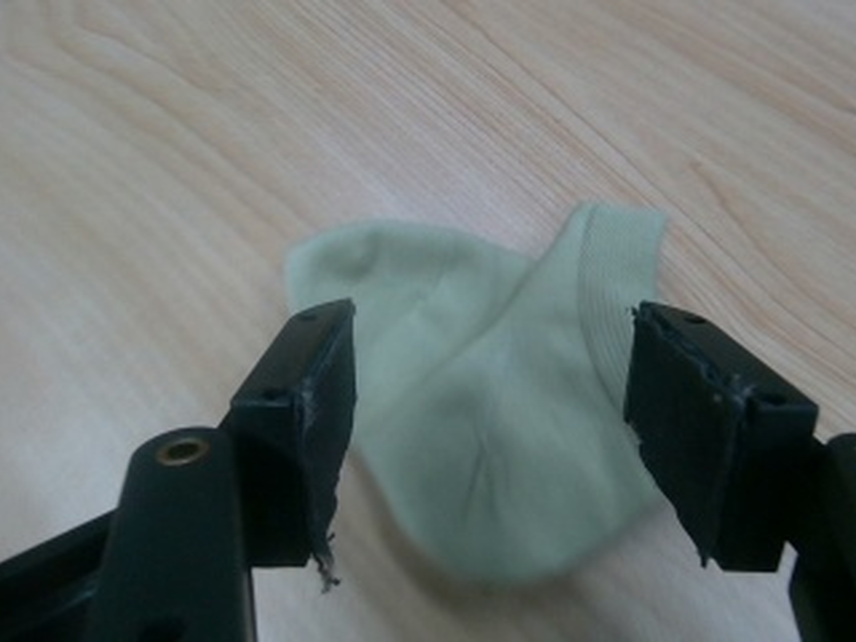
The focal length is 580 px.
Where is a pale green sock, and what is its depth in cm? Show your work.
Position in the image: (493, 330)
Endpoints: (473, 239), (498, 580)
Size in the image = √((498 − 473)² + (580 − 239)²) = 342 px
Real size ≈ 8.0 cm
Depth = focal length × real size ÷ size in the image = 580 × 8.0 ÷ 342 = 13.6 cm
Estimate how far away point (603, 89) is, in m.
0.195
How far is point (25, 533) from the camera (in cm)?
13.3
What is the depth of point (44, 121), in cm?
18.7
